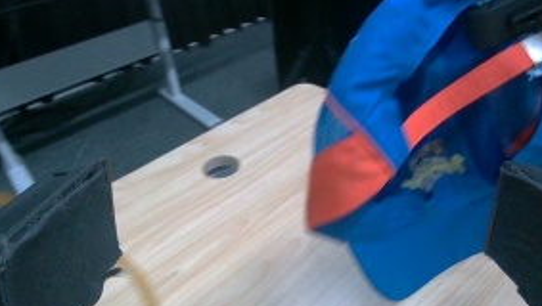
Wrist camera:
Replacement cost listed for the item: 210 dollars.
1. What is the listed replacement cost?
210 dollars
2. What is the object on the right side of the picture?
It is a blue fabric item with orange-red parts and a yellowish design on it.
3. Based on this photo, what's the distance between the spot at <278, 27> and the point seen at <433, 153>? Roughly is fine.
I'd say 145 centimeters.
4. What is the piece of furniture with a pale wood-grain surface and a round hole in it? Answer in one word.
Table
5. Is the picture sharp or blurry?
Somewhat blurry
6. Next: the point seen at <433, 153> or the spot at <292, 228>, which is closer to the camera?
The point seen at <433, 153>, I think.
